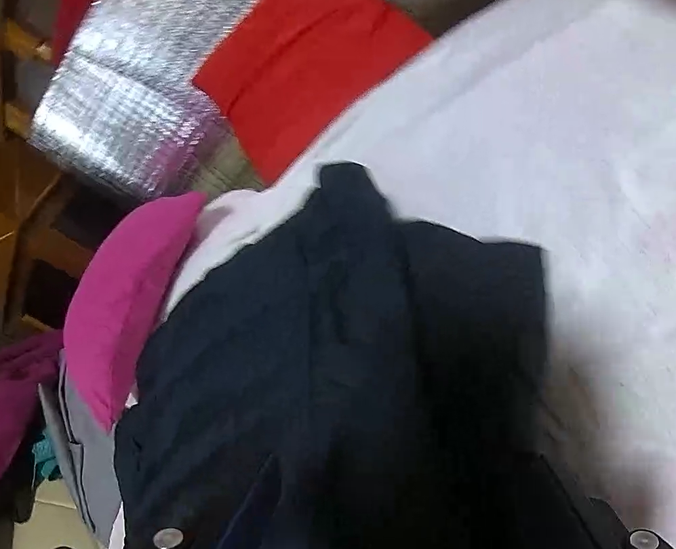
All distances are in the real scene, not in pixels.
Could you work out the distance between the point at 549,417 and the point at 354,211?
Roughly 17.0 cm
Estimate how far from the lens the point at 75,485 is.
Roughly 66.8 cm
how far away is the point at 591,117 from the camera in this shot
Roughly 22.6 cm
